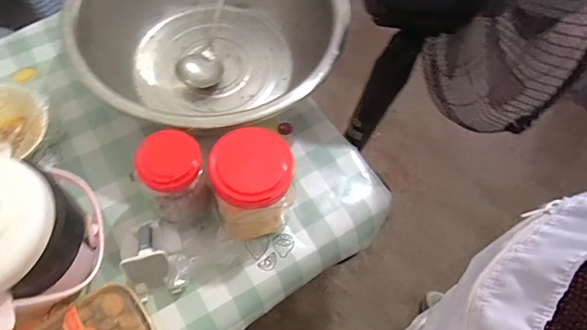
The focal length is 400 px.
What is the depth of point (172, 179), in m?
0.557
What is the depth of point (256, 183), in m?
0.544
